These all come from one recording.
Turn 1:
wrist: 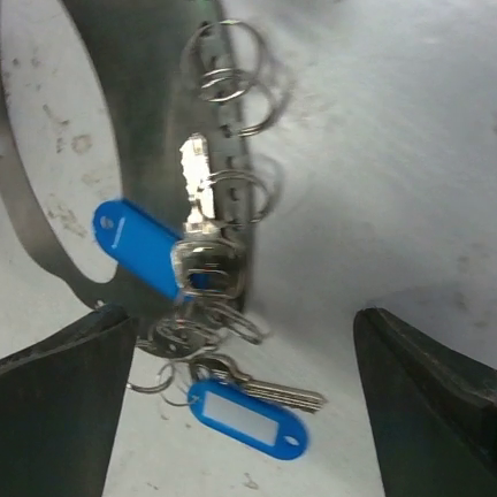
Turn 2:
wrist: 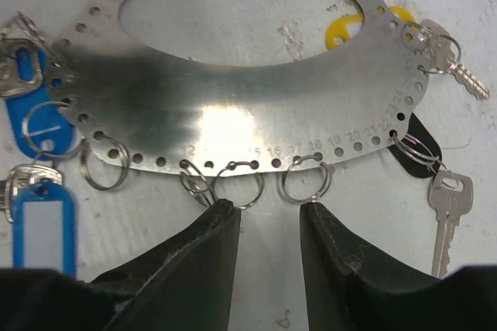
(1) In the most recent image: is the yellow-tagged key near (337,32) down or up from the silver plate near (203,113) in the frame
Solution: up
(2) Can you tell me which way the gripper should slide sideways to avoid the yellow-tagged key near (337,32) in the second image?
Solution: left
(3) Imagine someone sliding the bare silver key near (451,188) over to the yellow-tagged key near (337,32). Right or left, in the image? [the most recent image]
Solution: left
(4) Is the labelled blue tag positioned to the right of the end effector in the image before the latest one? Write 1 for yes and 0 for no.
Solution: 0
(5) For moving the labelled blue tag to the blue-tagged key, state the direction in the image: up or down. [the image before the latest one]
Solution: down
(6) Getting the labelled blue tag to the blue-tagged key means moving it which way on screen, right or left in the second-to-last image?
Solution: right
